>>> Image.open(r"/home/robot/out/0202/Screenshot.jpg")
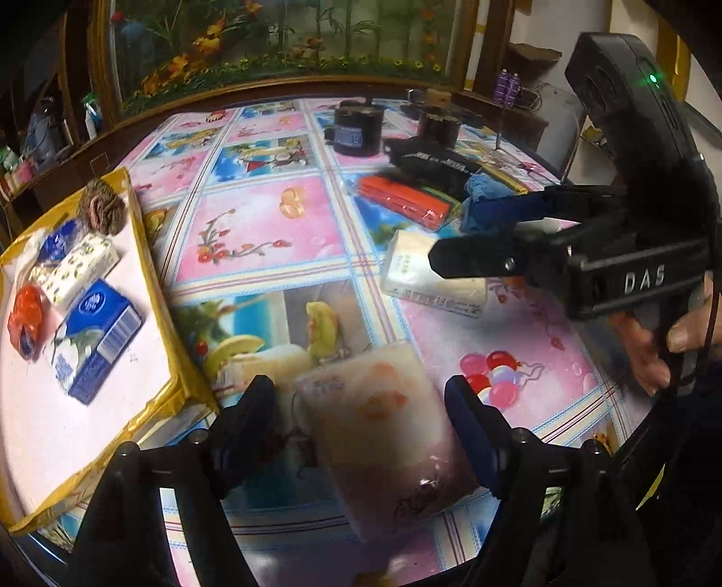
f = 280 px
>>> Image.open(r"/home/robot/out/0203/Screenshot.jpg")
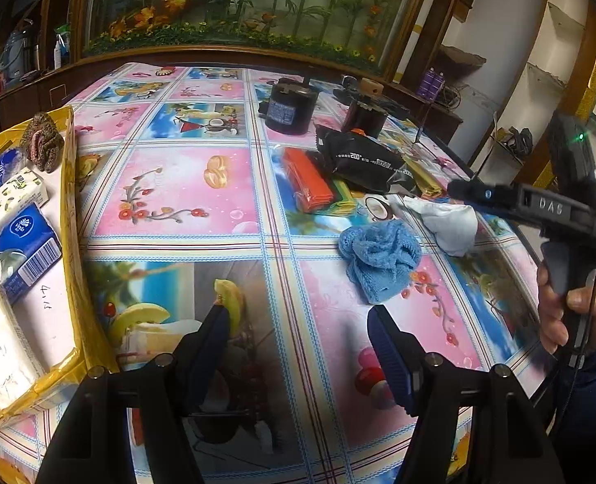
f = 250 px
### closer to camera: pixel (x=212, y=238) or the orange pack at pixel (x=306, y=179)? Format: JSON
{"answer": "pixel (x=212, y=238)"}

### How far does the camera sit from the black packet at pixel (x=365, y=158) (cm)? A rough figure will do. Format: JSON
{"answer_cm": 22}

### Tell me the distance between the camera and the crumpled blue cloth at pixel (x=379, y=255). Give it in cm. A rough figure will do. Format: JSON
{"answer_cm": 16}

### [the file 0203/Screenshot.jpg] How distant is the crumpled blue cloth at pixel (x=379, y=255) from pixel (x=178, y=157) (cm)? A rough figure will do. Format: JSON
{"answer_cm": 21}

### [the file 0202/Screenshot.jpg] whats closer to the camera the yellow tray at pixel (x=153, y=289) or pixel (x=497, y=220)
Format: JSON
{"answer": "yellow tray at pixel (x=153, y=289)"}

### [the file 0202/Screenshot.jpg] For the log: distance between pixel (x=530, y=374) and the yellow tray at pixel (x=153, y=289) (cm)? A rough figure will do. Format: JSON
{"answer_cm": 22}

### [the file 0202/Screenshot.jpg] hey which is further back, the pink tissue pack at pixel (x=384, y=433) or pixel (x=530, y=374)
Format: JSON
{"answer": "pixel (x=530, y=374)"}

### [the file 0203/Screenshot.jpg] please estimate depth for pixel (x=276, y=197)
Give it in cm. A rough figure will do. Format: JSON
{"answer_cm": 21}

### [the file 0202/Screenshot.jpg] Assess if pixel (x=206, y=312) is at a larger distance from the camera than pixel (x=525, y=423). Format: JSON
{"answer": true}

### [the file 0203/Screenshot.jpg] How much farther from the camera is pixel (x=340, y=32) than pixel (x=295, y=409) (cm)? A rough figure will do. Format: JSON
{"answer_cm": 94}

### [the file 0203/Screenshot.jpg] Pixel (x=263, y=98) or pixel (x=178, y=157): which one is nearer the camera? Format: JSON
{"answer": "pixel (x=178, y=157)"}

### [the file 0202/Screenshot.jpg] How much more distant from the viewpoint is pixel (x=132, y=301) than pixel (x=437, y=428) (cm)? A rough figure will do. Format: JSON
{"answer_cm": 5}

